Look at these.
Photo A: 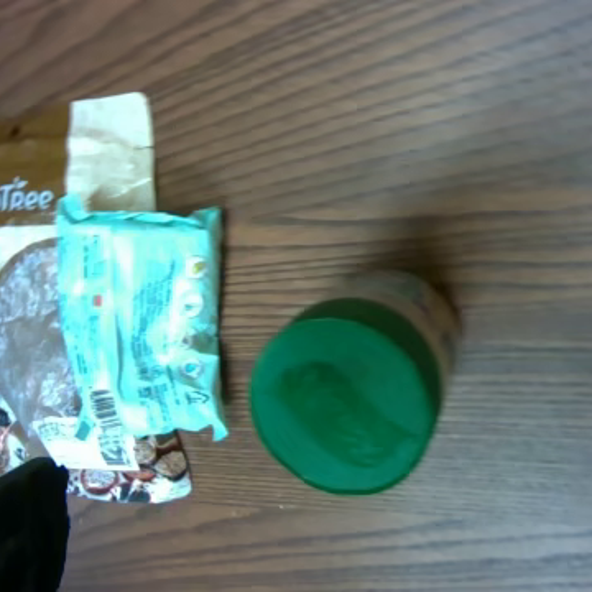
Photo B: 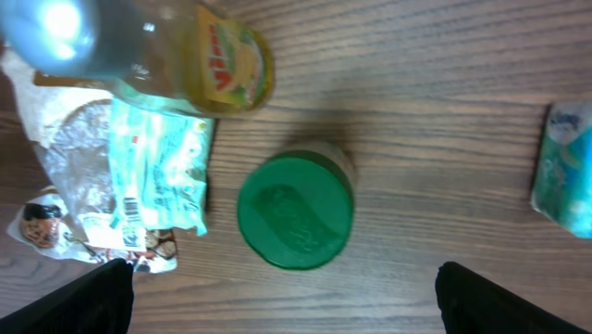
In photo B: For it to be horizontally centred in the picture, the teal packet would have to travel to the left.
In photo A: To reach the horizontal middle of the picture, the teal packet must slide right.
